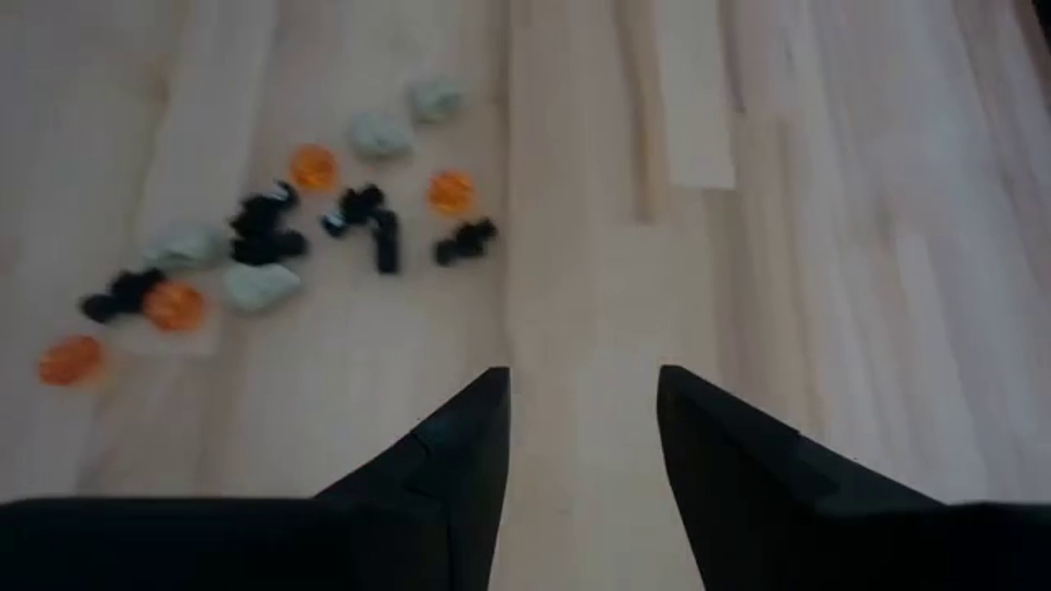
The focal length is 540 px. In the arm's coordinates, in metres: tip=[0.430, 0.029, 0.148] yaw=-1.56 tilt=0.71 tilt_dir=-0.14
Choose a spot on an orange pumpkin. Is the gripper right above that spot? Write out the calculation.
Orange pumpkin: pixel (173, 301)
Going straight down, the gripper lands at: (506, 448)
Gap right in the picture ≈ -0.158 m
Gap up in the picture ≈ 0.064 m
Picture right, in the arm's axes = (cos(yaw), sin(yaw)) = (cos(-1.56), sin(-1.56)) = (0.011, -1.000)
Picture up, in the arm's axes = (-sin(yaw), cos(yaw)) = (1.000, 0.011)
Move = gap right * picture right + gap up * picture up = -0.158 * (0.011, -1.000) + 0.064 * (1.000, 0.011) = (0.062, 0.159) m
Target = tip + move = (0.430, 0.029) + (0.062, 0.159) = (0.492, 0.188) m
Distance to move = sqrt(0.062^2 + 0.159^2) = 0.171 m
Lined up (within 0.02 m)? 0.171 >= 0.02, so no
